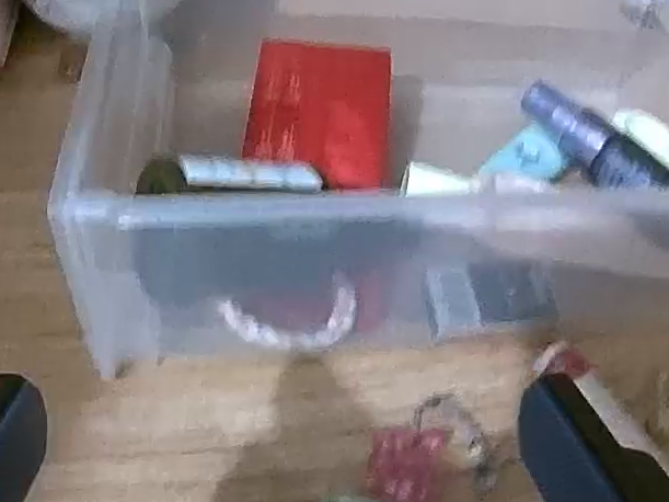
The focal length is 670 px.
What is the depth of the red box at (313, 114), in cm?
26.0
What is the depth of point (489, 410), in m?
0.20
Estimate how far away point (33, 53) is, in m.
0.33
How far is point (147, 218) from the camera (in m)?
0.15
